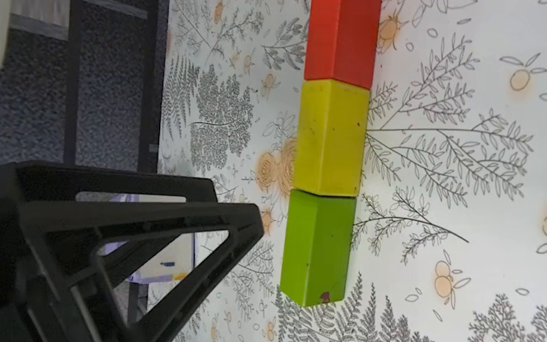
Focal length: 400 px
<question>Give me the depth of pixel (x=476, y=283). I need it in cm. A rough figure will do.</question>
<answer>16 centimeters</answer>
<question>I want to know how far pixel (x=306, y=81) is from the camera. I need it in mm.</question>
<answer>240 millimeters</answer>
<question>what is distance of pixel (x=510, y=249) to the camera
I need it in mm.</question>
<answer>149 millimeters</answer>
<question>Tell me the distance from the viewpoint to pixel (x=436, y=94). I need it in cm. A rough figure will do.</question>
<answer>19 centimeters</answer>
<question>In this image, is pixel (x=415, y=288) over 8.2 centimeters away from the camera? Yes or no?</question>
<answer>yes</answer>
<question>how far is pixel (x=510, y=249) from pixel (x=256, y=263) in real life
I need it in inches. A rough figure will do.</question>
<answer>9 inches</answer>
